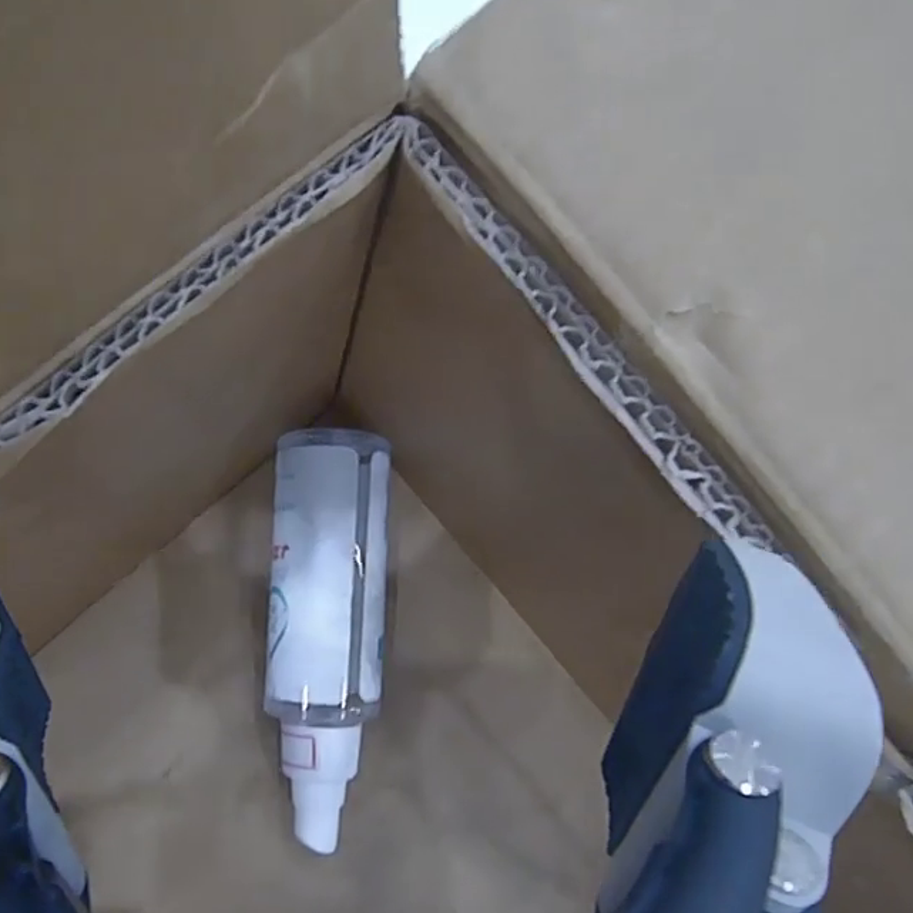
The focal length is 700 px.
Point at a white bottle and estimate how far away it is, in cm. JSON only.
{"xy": [328, 577], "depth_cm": 20.8}
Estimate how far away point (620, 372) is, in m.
0.12
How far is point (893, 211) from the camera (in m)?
0.10
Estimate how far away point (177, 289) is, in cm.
11.4
